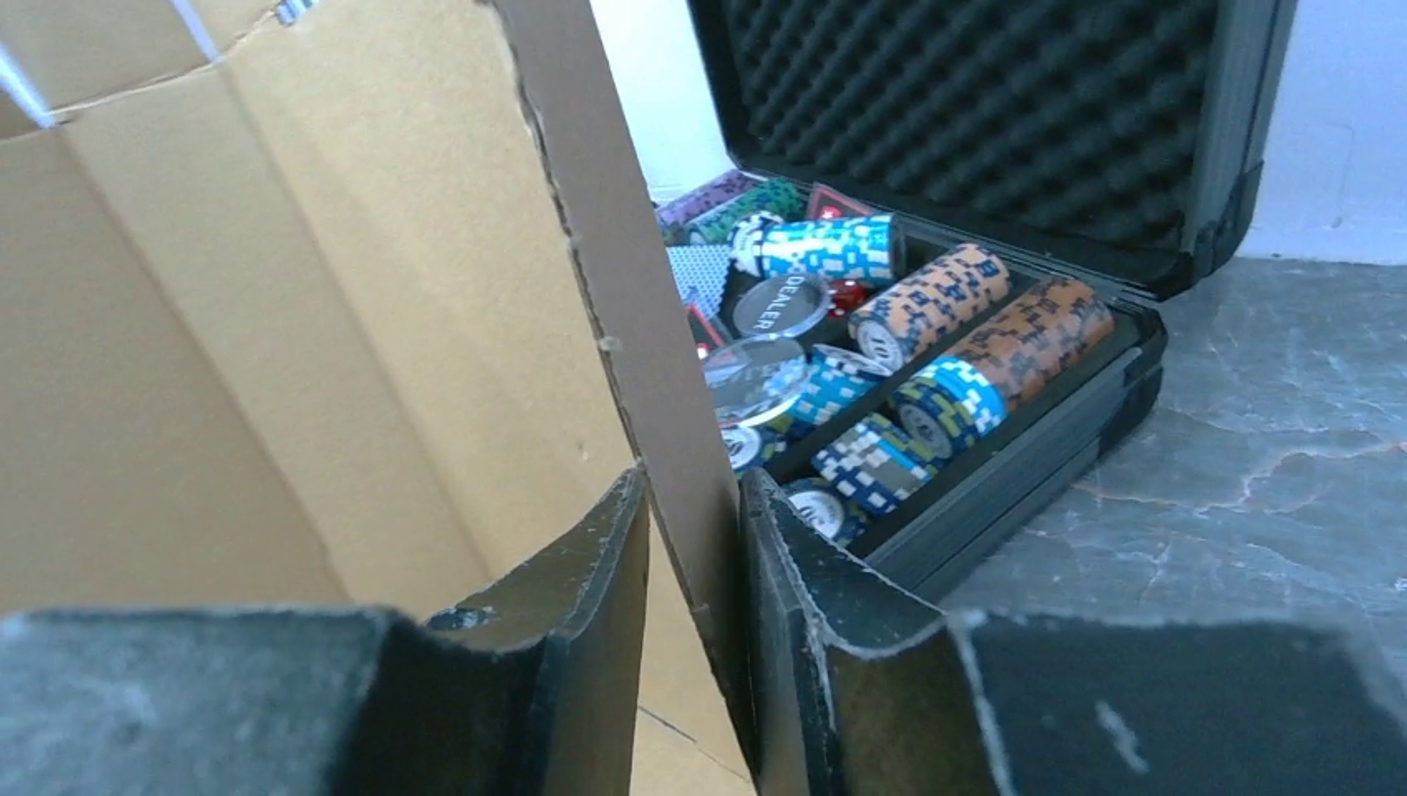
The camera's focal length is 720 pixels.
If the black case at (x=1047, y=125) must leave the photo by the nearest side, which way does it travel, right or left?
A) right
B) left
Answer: A) right
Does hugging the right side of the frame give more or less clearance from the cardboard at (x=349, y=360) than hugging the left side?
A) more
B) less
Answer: A) more
